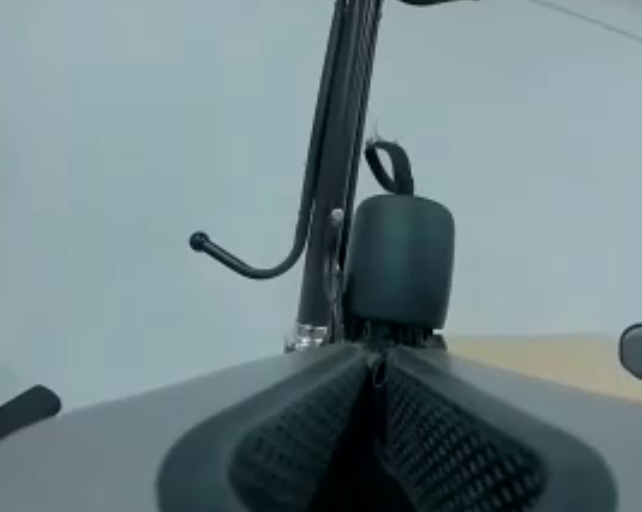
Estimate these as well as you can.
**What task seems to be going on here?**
The gripper seems to be handling a dark cylindrical object with a loop near a pole with a hook, perhaps to hang it up or take it down.

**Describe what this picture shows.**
A gripper with textured dark pads is at the bottom of the view, with a dark rounded cylinder with a strap loop just beyond it and a black pole with a curved hook against a pale wall.

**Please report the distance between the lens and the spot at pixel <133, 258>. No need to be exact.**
120 cm

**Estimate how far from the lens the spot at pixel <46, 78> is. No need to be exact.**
112 cm

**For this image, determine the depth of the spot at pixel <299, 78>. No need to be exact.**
120 cm

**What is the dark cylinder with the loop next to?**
A black pole with a hook

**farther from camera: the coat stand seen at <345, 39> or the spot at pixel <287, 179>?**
the spot at pixel <287, 179>

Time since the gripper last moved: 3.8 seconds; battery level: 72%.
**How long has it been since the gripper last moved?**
It has been 3.8 seconds since the gripper last moved.

